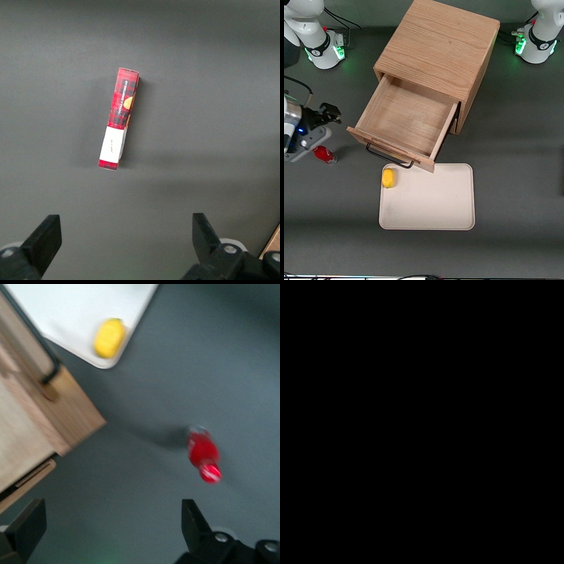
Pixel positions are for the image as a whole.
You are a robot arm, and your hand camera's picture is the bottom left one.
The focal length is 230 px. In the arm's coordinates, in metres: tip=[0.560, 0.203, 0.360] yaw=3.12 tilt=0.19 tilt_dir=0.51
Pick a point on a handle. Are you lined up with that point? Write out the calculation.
Handle: pixel (39, 336)
Spot straight below the gripper: (149, 410)
Offset right in the image ≈ -0.089 m
Offset up in the image ≈ 0.121 m
Image right, in the arm's axes = (cos(yaw), sin(yaw)) = (cos(3.12), sin(3.12)) = (-1.000, 0.022)
Image up, in the arm's axes = (-sin(yaw), cos(yaw)) = (-0.022, -1.000)
Move = offset right × image right + offset up × image up = -0.089 × (-1.000, 0.022) + 0.121 × (-0.022, -1.000) = (0.086, -0.123) m
Goal = tip + move = (0.560, 0.203) + (0.086, -0.123) = (0.646, 0.080) m
Distance to move = √(0.086² + (-0.123)²) = 0.150 m
Lined up (within 0.02 m)? 0.150 ≥ 0.02, so no
